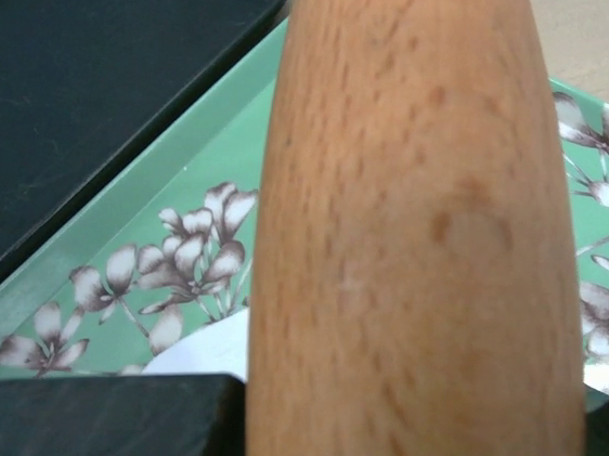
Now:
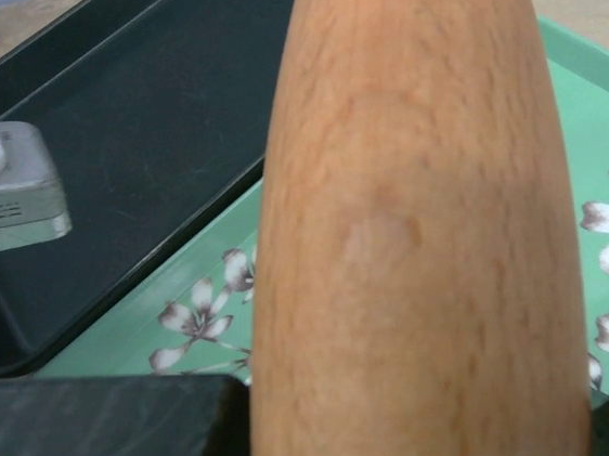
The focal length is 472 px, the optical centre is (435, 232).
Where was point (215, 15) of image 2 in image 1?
[30, 8]
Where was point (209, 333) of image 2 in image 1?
[61, 362]
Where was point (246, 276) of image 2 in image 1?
[101, 294]
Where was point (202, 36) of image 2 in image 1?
[15, 32]
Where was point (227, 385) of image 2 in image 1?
on the gripper
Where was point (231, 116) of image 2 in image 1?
[64, 121]
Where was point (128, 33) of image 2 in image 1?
out of view
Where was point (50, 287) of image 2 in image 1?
out of view
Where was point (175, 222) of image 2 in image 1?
[4, 245]
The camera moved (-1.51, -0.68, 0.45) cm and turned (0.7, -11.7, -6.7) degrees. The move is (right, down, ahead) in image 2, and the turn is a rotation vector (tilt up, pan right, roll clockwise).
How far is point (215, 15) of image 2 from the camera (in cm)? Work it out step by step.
Same point in image 1: (30, 8)
Lens distortion: too large to triangulate
Depth: about 35.8 cm
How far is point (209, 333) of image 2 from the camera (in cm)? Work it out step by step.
Same point in image 1: (61, 362)
Lens distortion: too large to triangulate
Depth: about 24.1 cm
